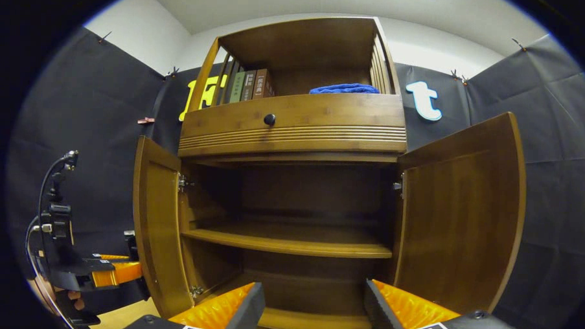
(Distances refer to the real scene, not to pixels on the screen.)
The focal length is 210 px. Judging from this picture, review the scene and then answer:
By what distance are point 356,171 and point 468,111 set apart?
929mm

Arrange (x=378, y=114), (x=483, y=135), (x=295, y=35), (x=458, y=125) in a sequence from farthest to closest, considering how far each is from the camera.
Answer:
(x=458, y=125)
(x=295, y=35)
(x=378, y=114)
(x=483, y=135)

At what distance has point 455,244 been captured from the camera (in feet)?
0.549

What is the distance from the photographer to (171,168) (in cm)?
46.0

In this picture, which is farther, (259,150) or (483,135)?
(259,150)

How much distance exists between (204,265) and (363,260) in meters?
0.588

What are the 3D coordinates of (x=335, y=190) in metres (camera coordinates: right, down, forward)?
(0.164, 0.111, 0.767)

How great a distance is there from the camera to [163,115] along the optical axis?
1042 millimetres

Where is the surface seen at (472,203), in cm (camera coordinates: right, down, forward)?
(18.3, 3.7, 15.0)

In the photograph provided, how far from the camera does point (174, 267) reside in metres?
0.410

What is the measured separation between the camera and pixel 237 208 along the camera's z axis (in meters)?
0.801

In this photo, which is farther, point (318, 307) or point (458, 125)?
point (458, 125)

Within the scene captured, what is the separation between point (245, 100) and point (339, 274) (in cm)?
85.8

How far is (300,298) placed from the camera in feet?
1.882

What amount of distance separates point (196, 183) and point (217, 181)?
0.118 meters

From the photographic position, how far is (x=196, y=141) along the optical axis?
0.490 metres

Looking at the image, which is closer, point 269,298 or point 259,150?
point 259,150

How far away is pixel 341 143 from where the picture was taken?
0.410 metres

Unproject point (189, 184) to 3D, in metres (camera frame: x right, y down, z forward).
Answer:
(-0.290, 0.056, 0.531)

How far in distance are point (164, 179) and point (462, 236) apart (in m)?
0.565

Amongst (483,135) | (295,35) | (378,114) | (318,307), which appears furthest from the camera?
(295,35)

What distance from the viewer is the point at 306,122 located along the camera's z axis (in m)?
0.436

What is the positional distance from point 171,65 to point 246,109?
3.969 feet
